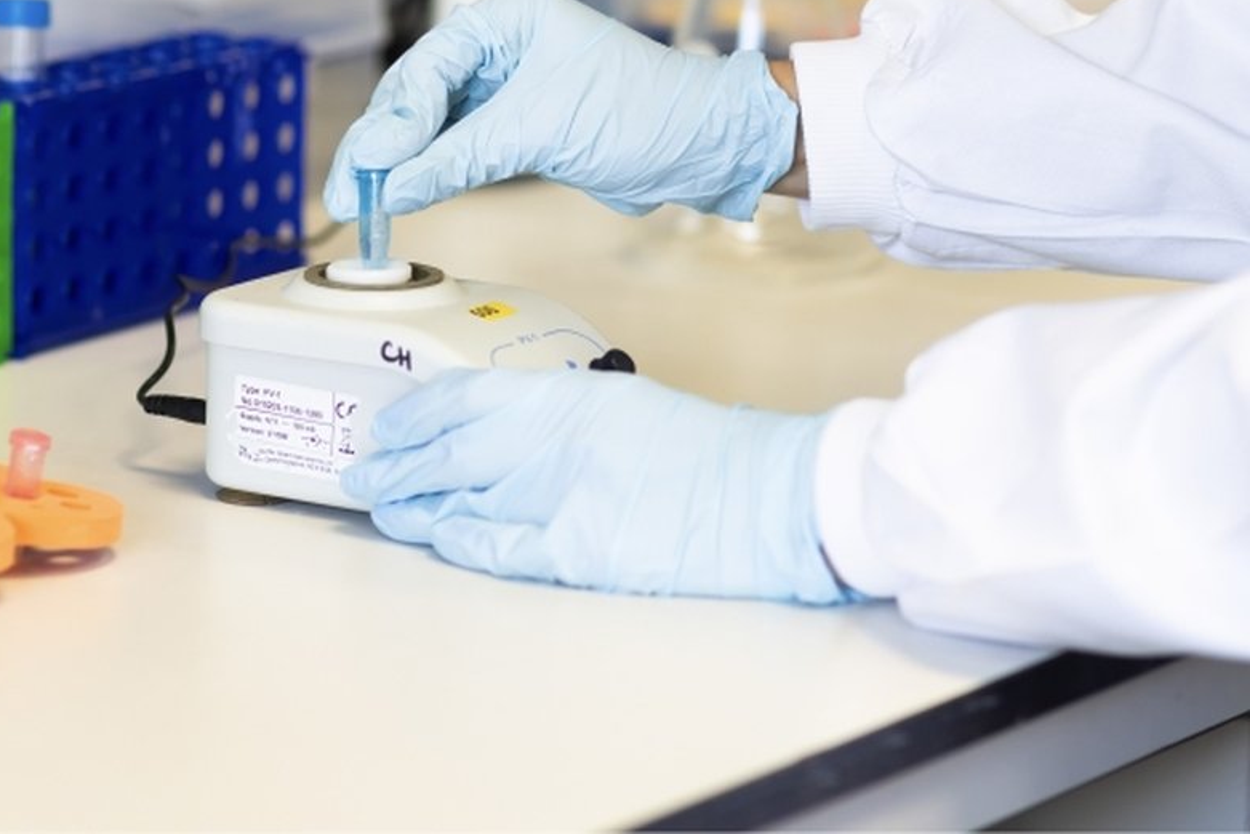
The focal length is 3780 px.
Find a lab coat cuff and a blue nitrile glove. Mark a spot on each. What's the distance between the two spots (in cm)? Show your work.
Lab coat cuff: pixel (844, 136), depth ≈ 137.1 cm
Blue nitrile glove: pixel (600, 485), depth ≈ 123.8 cm
Difference across the image ≈ 15.0 cm
Depth difference = 137.1 − 123.8 = 13.3 cm
Straight-line distance = √(difference across the image² + depth difference²) = √(15.0² + 13.3²) = 20.0 cm
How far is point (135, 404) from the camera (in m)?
1.410
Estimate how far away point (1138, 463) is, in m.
1.175
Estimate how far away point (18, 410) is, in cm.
139.8
